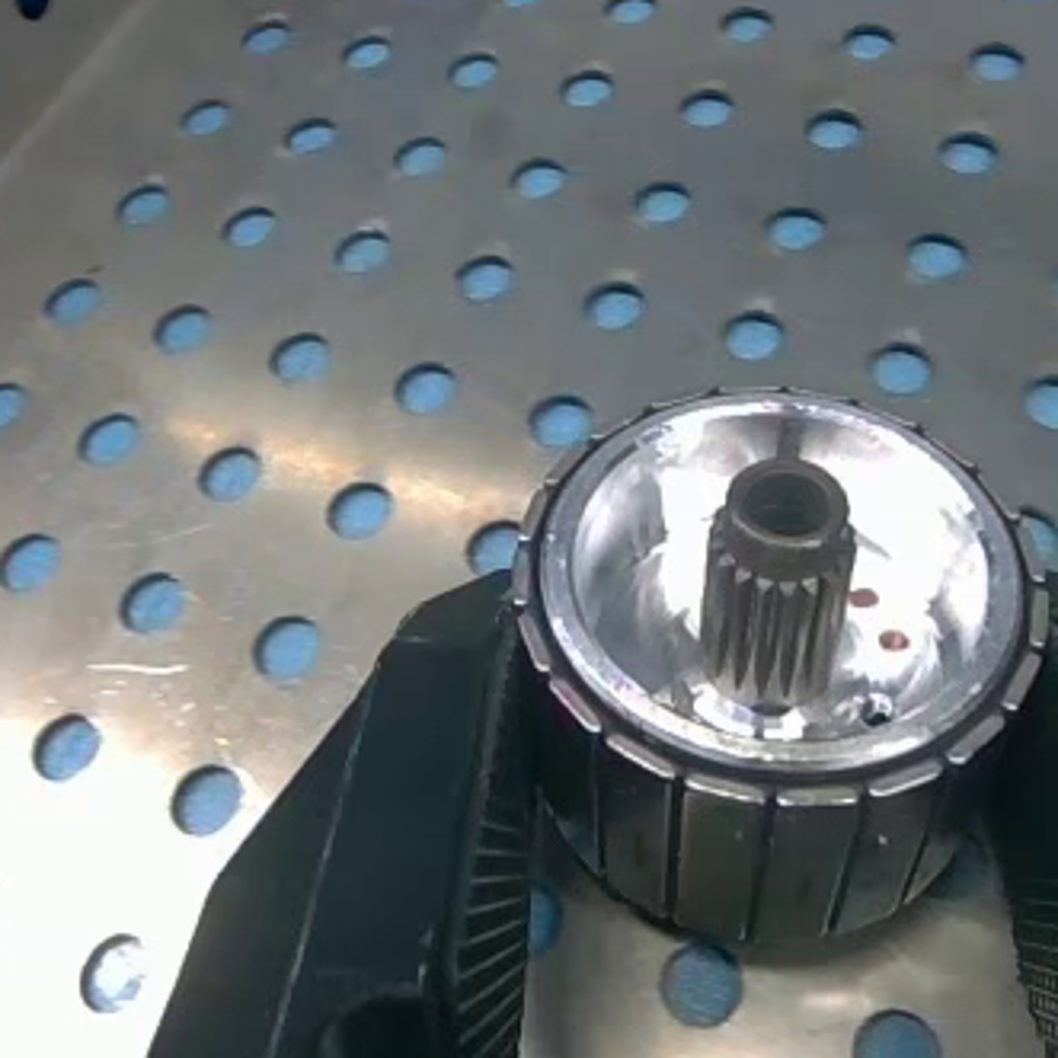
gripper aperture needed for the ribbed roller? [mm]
33 mm
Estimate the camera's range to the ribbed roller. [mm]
82 mm
